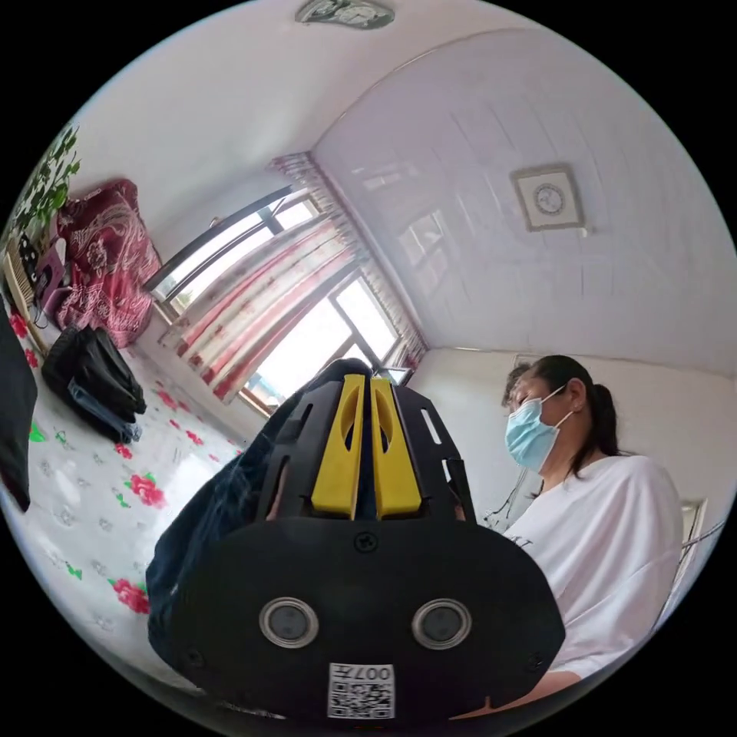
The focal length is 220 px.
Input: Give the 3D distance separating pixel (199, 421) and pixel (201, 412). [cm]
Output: About 23.2 cm.
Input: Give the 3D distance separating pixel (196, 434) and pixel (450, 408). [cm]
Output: About 242.4 cm.
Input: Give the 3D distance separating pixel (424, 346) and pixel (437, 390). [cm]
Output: About 79.9 cm.
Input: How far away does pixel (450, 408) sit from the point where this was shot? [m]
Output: About 2.404 m.
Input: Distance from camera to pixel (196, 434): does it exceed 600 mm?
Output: Yes.
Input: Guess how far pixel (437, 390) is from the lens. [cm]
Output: About 265.0 cm.
